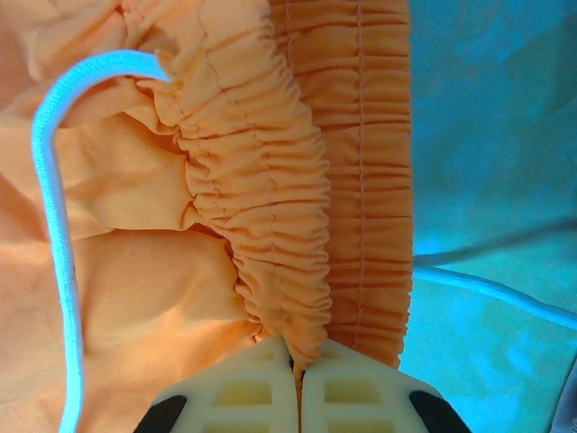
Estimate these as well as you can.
What is the Euclidean distance between the spot at pixel (352,373) and the white drawstring at pixel (54,225)? I need it in m. Tell me briefly. Estimated: 0.097 m.
how far is it the spot at pixel (66,30) to the spot at pixel (144,254)
I need it in m. Tell me briefly. Around 0.073 m, point to point.
Given 0.06 m, is the white drawstring at pixel (54,225) nearer the camera than that? No
Could you estimate how far the spot at pixel (391,214) is from the camera? I need it in m. Tell me briefly. Somewhere near 0.100 m.
Find the distance between the spot at pixel (144,254) and the camera. I need it in m. Tell me briefly. Its depth is about 0.117 m.
depth from camera for the spot at pixel (66,30)
I need it in m. Tell me briefly. Close to 0.105 m.
